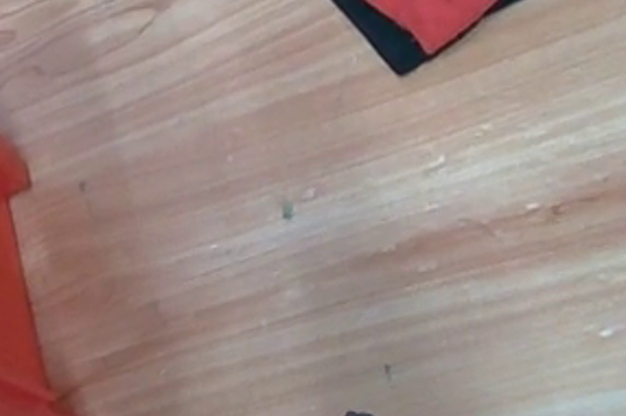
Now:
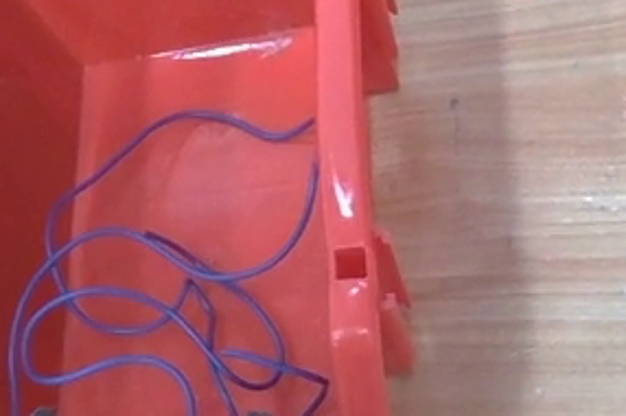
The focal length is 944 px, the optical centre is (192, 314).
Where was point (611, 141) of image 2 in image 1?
[223, 186]
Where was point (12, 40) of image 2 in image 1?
out of view
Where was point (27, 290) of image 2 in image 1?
out of view
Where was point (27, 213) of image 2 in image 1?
out of view
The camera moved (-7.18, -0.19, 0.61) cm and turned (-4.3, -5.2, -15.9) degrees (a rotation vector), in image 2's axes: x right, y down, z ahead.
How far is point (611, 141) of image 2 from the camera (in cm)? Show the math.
Same point in image 1: (223, 186)
Lens distortion: small
Corrected for the turn = (223, 186) rotated by (4.3, 5.2, 15.9) degrees = (354, 138)
Shift in x = 354 - 611 = -257 px
Pixels from centre = 354 - 192 = 162 px
Depth = (focal length * move right - pixels from centre * move ahead) / shift = (944 * (-7.18) - 162 * 0.61) / (-257) = (-6777.92 - 98.82) / (-257) = -6876.74 / (-257) = 26.8 cm
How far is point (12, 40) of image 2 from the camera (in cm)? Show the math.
Same point in image 1: out of view, so can't triangulate
Depth ~ 28.6 cm
